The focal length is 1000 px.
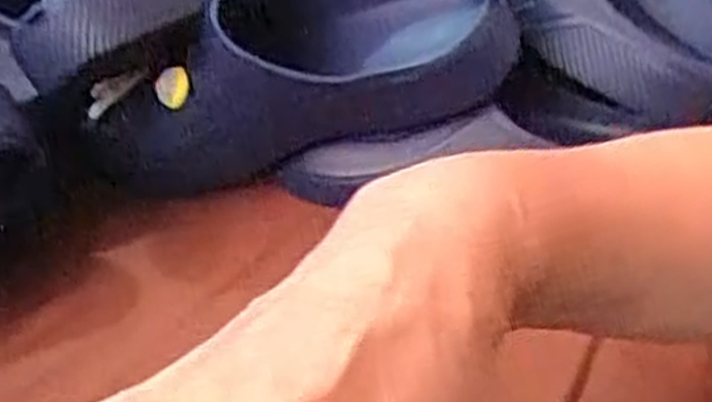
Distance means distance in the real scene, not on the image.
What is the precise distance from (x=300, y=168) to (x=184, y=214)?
78 millimetres

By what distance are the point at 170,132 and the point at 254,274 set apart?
0.121 m

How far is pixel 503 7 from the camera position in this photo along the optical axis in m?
0.547

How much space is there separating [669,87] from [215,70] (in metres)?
0.292

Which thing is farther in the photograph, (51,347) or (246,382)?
(51,347)

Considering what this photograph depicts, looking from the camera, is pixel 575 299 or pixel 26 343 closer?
pixel 575 299

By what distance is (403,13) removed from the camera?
58.8 centimetres

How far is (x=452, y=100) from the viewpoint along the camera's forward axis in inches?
22.30

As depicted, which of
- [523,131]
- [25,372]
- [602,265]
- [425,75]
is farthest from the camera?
[523,131]

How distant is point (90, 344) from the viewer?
19.25 inches

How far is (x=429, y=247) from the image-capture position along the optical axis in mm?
232

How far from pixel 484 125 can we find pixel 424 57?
7.0cm

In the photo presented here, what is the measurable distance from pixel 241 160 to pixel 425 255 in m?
0.401

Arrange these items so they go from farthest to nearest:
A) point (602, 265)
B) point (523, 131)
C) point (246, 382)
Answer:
point (523, 131), point (602, 265), point (246, 382)

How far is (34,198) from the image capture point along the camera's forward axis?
539 millimetres

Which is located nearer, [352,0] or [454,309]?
[454,309]

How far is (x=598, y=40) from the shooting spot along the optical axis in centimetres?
60.0

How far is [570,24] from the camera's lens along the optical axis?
0.595 m

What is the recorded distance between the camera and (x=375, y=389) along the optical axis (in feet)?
0.679

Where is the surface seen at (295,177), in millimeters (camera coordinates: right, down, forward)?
(-38, -15, 625)

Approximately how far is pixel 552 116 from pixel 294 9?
0.559ft

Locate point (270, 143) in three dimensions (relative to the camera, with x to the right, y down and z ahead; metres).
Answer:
(-0.052, -0.035, 0.606)

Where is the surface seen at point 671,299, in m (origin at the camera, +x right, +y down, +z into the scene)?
(0.095, 0.030, 0.304)
